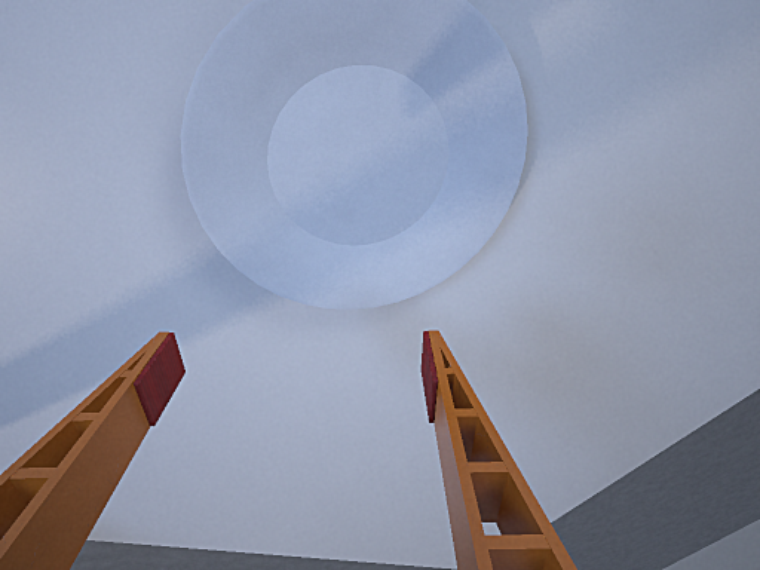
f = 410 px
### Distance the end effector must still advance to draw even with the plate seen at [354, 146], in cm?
That'd be 12.6 centimetres.

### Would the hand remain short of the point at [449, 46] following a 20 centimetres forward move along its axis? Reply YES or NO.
NO

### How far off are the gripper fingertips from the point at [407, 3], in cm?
approx 15.9 centimetres

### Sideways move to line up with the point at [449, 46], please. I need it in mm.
Something like 63 millimetres right.

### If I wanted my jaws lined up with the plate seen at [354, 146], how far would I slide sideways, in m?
My estimate is 0.015 metres right.

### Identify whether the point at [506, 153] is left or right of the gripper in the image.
Right, that's it.

